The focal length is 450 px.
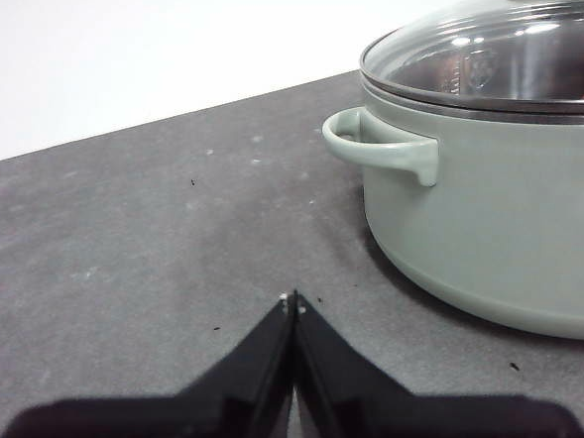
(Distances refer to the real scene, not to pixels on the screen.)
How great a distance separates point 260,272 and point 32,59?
0.54 m

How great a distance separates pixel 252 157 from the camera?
550 millimetres

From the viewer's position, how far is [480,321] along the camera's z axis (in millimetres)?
272

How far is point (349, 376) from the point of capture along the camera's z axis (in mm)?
85

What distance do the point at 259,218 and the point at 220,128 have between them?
0.29 metres

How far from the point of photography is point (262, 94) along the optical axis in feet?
2.54

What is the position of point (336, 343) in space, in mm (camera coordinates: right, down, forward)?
(10, 28, 100)

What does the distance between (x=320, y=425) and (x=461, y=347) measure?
0.653ft

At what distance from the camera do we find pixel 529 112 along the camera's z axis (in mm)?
181

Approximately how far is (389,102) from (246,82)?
1.893ft

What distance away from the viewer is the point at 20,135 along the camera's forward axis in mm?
700

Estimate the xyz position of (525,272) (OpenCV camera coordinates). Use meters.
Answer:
(0.110, 0.025, 0.214)

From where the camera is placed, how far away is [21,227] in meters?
0.49

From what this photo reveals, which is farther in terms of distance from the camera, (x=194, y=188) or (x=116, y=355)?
(x=194, y=188)

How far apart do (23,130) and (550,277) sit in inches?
29.15

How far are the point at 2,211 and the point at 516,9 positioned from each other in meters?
0.57

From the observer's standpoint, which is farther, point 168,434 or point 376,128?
point 376,128

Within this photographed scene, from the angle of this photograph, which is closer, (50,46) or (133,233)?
(133,233)

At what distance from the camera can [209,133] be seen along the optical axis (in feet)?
2.13

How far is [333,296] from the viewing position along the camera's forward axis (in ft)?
1.03

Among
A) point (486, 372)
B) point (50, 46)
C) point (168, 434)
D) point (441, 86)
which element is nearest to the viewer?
point (168, 434)

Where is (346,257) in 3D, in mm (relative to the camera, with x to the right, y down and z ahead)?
(42, 30, 349)

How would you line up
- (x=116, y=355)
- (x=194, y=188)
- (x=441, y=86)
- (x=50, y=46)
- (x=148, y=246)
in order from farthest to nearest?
(x=50, y=46) > (x=194, y=188) > (x=148, y=246) > (x=441, y=86) > (x=116, y=355)
